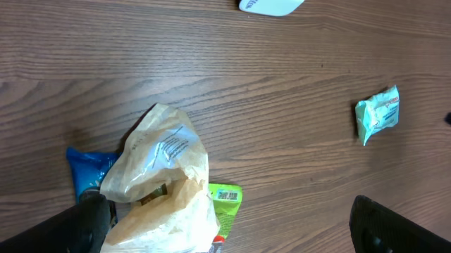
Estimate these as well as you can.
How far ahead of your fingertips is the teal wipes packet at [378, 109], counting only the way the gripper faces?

About 0.326m.

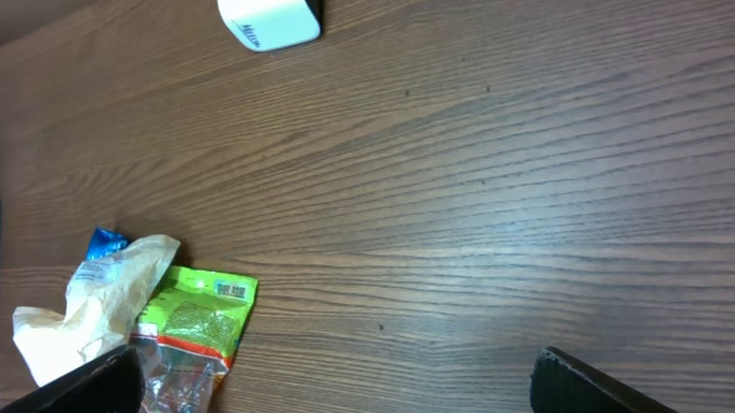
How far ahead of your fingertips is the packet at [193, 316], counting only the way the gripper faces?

About 0.244m.

